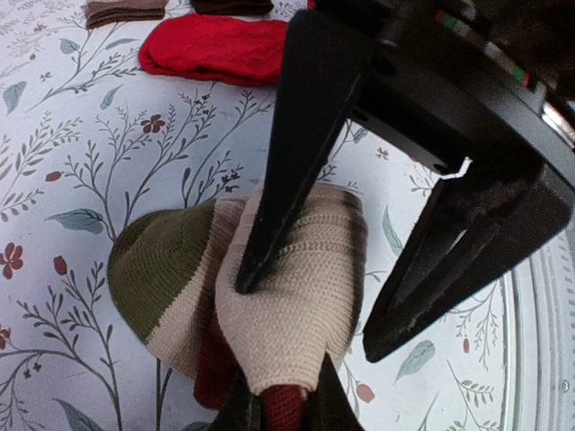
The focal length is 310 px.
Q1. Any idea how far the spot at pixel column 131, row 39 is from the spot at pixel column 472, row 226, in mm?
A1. 246 mm

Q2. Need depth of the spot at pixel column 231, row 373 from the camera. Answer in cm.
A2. 9 cm

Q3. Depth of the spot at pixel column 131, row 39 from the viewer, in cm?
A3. 19 cm

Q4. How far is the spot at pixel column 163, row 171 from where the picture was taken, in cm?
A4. 15 cm

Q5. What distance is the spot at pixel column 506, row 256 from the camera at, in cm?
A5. 7 cm

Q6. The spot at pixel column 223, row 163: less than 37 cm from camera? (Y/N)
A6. Y

